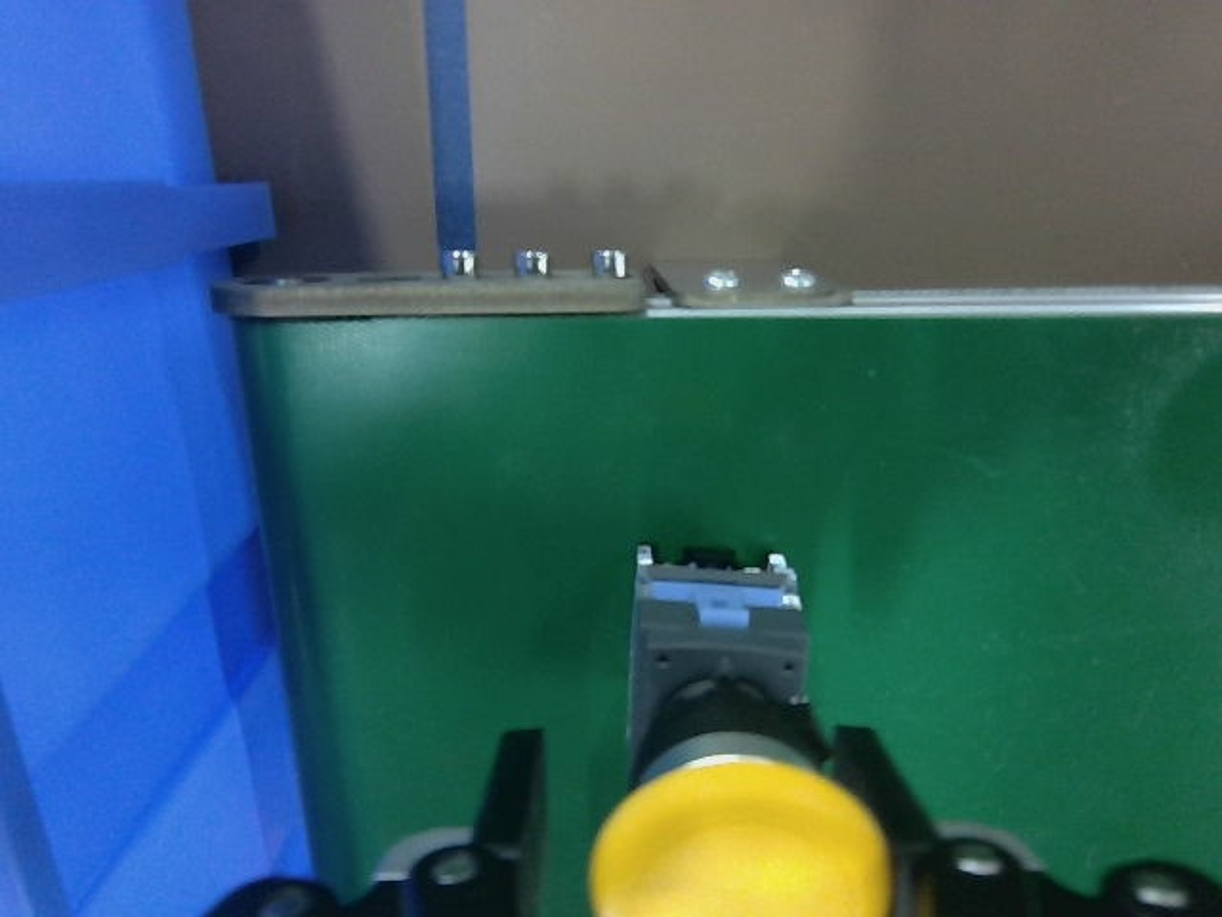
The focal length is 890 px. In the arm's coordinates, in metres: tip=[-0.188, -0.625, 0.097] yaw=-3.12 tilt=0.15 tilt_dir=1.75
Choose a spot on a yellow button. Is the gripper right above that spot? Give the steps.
Yellow button: pixel (745, 839)
Spot straight below the gripper: (671, 691)
Offset right in the picture ≈ 0.005 m
Offset up in the picture ≈ 0.016 m, ignoring height (the point only appears below the landing spot because of the viewpoint)
Picture right, in the arm's axes = (cos(yaw), sin(yaw)) = (cos(-3.12), sin(-3.12)) = (-1.000, -0.022)
Picture up, in the arm's axes = (-sin(yaw), cos(yaw)) = (0.022, -1.000)
Move = offset right * picture right + offset up * picture up = 0.005 * (-1.000, -0.022) + 0.016 * (0.022, -1.000) = (-0.005, -0.016) m
New position = tip + move = (-0.188, -0.625) + (-0.005, -0.016) = (-0.193, -0.641) m
Distance to move = sqrt((-0.005)^2 + (-0.016)^2) = 0.017 m
Lined up (within 0.02 m)? 0.017 < 0.02, so yes
